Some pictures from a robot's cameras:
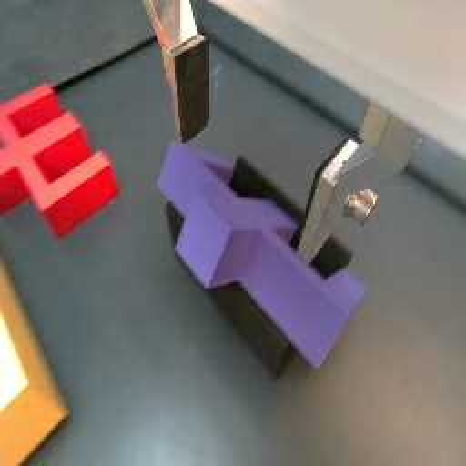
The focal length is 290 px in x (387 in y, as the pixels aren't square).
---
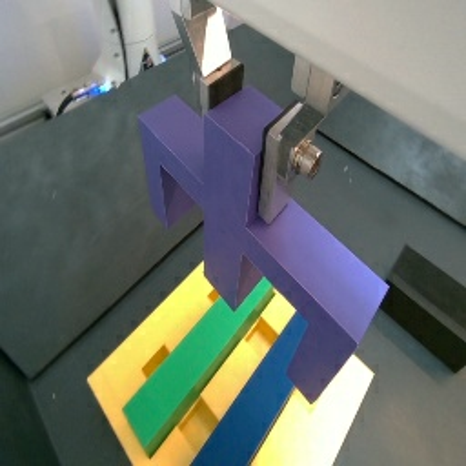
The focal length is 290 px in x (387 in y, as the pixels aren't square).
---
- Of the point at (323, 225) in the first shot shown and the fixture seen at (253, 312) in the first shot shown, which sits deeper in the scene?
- The fixture seen at (253, 312) in the first shot shown
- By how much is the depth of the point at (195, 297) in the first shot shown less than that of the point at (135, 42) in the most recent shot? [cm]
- 29.3 centimeters
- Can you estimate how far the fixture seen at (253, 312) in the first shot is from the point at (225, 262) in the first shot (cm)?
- Approximately 3.7 centimeters
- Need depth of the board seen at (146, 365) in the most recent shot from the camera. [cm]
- Approximately 32.8 centimeters
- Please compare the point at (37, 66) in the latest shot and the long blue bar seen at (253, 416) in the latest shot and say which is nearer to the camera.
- The long blue bar seen at (253, 416) in the latest shot
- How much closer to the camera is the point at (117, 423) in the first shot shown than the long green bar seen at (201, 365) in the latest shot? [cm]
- 10.5 centimeters
